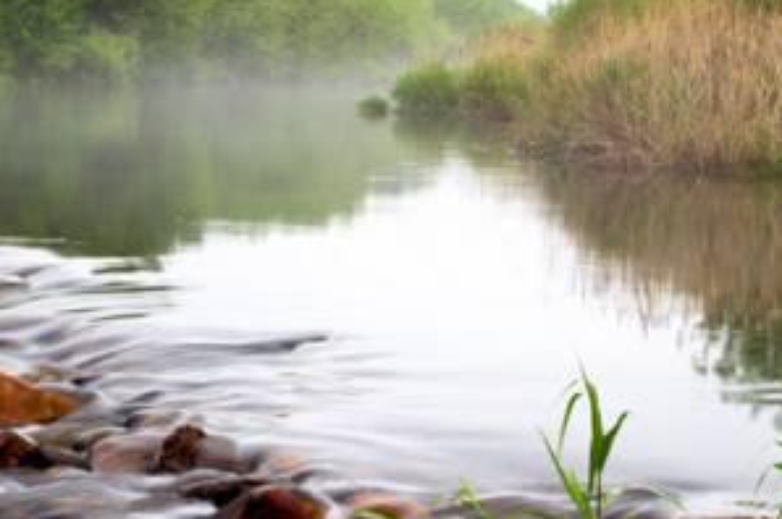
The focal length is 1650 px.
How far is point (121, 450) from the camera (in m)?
7.742
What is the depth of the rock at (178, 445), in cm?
767.6
